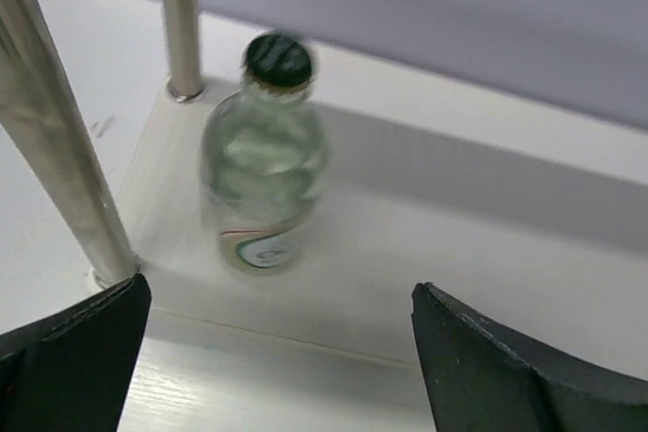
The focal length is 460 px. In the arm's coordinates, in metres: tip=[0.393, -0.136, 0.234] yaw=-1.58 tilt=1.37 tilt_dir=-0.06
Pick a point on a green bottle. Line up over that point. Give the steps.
Green bottle: pixel (264, 162)
Spot straight below the gripper: (230, 395)
Offset right in the image ≈ -0.005 m (as if seen from straight overhead; perspective puts the point's pixel right of the landing spot)
Offset up in the image ≈ 0.071 m
Image right, in the arm's axes = (cos(yaw), sin(yaw)) = (cos(-1.58), sin(-1.58)) = (-0.009, -1.000)
Image up, in the arm's axes = (-sin(yaw), cos(yaw)) = (1.000, -0.009)
Move = offset right × image right + offset up × image up = -0.005 × (-0.009, -1.000) + 0.071 × (1.000, -0.009) = (0.071, 0.004) m
New position = tip + move = (0.393, -0.136) + (0.071, 0.004) = (0.464, -0.132) m
Distance to move = √(0.071² + 0.004²) = 0.071 m
Lined up already (within 0.02 m)? 0.071 ≥ 0.02, so no
